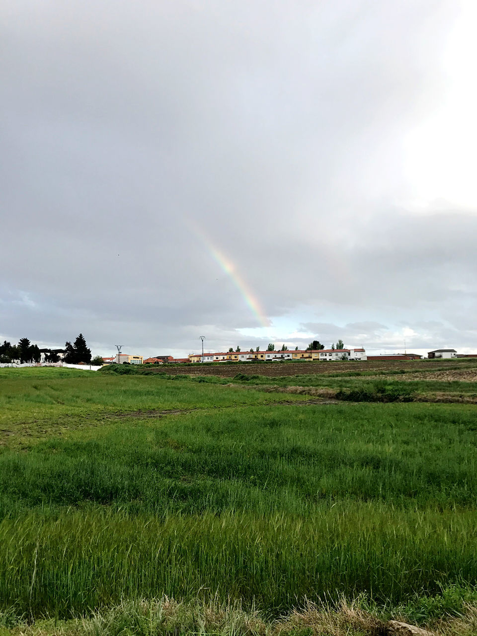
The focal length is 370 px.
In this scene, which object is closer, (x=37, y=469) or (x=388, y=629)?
(x=388, y=629)

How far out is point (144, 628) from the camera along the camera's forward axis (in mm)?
2539

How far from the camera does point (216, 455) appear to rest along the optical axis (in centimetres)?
999

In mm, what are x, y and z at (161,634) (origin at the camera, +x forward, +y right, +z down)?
(2523, -528, 2162)

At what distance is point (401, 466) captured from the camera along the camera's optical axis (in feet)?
29.8

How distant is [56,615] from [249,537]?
82.1 inches

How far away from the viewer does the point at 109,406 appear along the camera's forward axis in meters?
23.8

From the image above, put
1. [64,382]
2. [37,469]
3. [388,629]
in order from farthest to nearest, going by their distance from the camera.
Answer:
[64,382]
[37,469]
[388,629]

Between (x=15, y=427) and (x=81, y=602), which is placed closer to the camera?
(x=81, y=602)

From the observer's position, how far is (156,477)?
317 inches

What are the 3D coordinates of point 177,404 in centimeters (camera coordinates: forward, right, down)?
(2547, -423, 598)

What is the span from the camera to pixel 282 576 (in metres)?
3.49

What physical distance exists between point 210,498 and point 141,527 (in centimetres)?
206

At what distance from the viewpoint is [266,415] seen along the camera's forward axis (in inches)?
712

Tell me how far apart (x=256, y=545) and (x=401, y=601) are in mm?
1464

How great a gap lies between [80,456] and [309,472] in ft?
19.6

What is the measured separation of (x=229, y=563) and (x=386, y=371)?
64490 mm

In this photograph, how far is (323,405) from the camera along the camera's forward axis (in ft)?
77.5

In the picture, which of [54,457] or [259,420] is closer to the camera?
[54,457]

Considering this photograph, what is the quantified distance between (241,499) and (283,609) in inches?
139

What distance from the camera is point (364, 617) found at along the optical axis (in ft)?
9.11

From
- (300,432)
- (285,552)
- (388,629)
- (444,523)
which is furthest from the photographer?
(300,432)

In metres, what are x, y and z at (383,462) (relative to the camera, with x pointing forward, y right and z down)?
(9.40, 3.70, 3.68)
